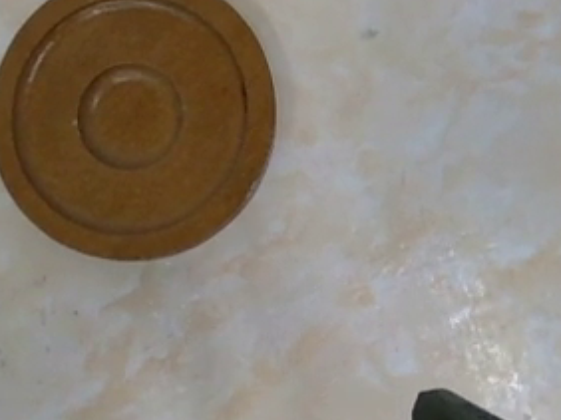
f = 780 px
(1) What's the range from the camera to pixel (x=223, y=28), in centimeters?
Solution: 29.3 cm
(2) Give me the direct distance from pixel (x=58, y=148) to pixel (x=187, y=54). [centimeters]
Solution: 6.0 cm
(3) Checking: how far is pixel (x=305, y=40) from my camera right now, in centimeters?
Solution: 30.2 cm
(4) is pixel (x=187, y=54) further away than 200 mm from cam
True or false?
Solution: True
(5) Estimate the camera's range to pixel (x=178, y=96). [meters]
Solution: 0.295 m
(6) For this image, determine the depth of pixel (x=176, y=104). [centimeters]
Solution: 29.5 cm
